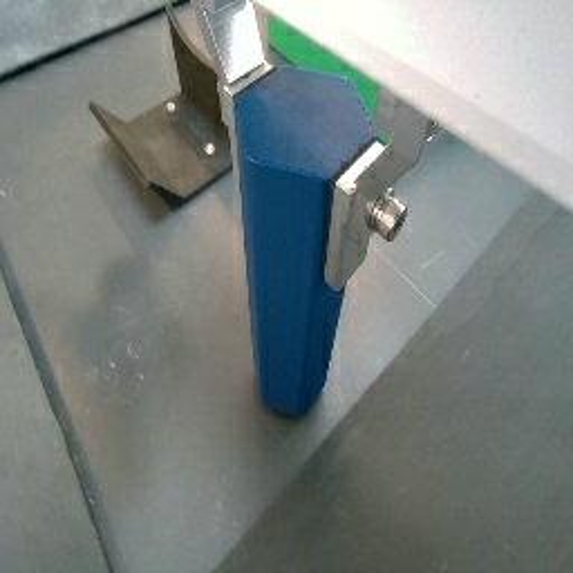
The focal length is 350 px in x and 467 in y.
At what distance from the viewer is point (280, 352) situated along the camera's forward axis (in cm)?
17.8

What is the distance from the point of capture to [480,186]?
1.092 feet

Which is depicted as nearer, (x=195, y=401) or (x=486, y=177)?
(x=195, y=401)

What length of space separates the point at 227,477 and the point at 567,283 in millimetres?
218

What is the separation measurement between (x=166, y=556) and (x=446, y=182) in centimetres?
32.7

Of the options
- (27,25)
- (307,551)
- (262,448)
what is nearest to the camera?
(307,551)

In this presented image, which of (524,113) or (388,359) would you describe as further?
(388,359)

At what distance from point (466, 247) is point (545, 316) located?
0.390 feet

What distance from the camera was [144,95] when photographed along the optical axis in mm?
411

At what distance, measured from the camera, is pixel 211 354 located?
0.838 ft

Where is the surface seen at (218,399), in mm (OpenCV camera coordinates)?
(-42, 58, 240)

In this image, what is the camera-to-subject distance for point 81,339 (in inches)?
10.34

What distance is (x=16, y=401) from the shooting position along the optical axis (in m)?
0.21

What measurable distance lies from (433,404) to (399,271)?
0.385 feet

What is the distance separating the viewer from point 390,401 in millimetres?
208

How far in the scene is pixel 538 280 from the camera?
21.4cm

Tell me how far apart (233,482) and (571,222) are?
0.27m

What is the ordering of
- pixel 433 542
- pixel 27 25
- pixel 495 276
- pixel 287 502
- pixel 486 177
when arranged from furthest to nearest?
pixel 27 25 → pixel 486 177 → pixel 495 276 → pixel 287 502 → pixel 433 542

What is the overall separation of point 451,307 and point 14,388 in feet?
0.97

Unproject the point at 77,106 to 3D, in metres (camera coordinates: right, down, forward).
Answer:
(-0.236, -0.157, 0.403)

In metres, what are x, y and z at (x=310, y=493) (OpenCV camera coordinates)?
(0.016, 0.084, 0.188)

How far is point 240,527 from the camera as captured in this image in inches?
8.04

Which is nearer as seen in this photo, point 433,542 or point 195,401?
point 433,542
